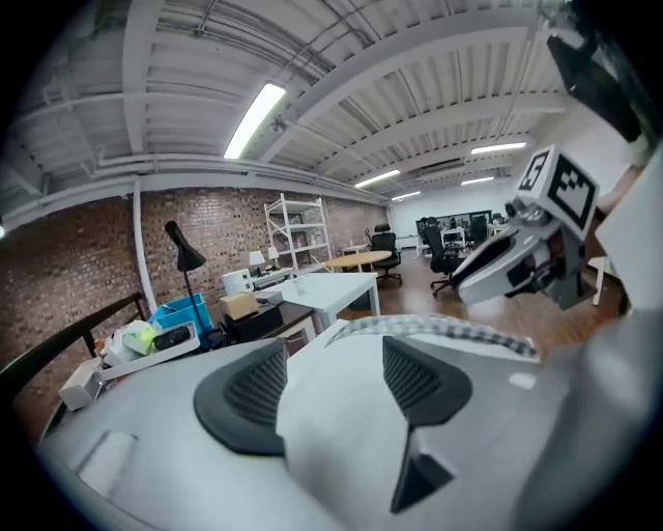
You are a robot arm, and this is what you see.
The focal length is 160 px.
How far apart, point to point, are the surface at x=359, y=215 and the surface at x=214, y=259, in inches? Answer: 178.9
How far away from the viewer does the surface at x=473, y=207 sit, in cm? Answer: 446.4
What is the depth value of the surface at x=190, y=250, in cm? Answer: 49.5
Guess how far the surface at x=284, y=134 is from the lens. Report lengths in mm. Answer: 1689
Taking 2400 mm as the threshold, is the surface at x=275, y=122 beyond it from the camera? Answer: no
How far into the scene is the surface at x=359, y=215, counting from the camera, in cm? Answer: 534.2
